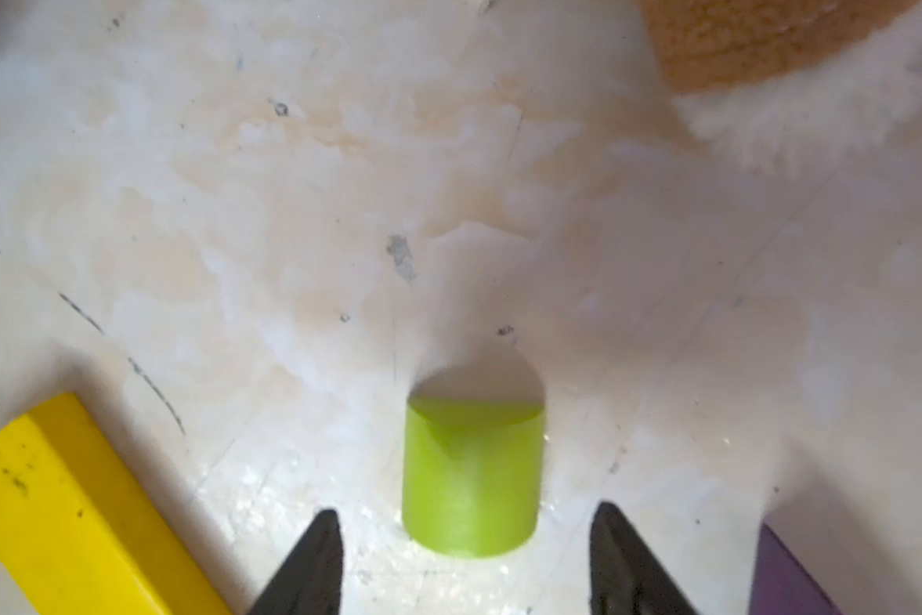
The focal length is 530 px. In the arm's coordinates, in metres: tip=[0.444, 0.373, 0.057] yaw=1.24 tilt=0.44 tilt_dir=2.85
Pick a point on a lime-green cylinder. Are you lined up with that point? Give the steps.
Lime-green cylinder: pixel (470, 504)
Going straight down, the gripper lands at: (456, 487)
Offset right in the image ~ 0.003 m
Offset up in the image ~ -0.004 m
Image right, in the arm's axes = (cos(yaw), sin(yaw)) = (cos(1.24), sin(1.24)) = (0.325, 0.946)
Image up, in the arm's axes = (-sin(yaw), cos(yaw)) = (-0.946, 0.325)
Move = offset right * image right + offset up * image up = 0.003 * (0.325, 0.946) + (-0.004) * (-0.946, 0.325) = (0.005, 0.002) m
Target = tip + move = (0.444, 0.373) + (0.005, 0.002) = (0.449, 0.375) m
Length of the move = sqrt(0.005**2 + 0.002**2) = 0.005 m
Lined up (within 0.02 m)? 0.005 < 0.02, so yes
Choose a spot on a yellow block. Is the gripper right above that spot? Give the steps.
Yellow block: pixel (47, 492)
Going straight down, the gripper lands at: (456, 487)
Offset right in the image ~ -0.103 m
Offset up in the image ~ -0.007 m
Image right, in the arm's axes = (cos(yaw), sin(yaw)) = (cos(1.24), sin(1.24)) = (0.325, 0.946)
Image up, in the arm's axes = (-sin(yaw), cos(yaw)) = (-0.946, 0.325)
Move = offset right * image right + offset up * image up = -0.103 * (0.325, 0.946) + (-0.007) * (-0.946, 0.325) = (-0.027, -0.100) m
Target = tip + move = (0.444, 0.373) + (-0.027, -0.100) = (0.417, 0.273) m
Length of the move = sqrt((-0.027)**2 + (-0.100)**2) = 0.104 m
Lined up (within 0.02 m)? 0.104 >= 0.02, so no
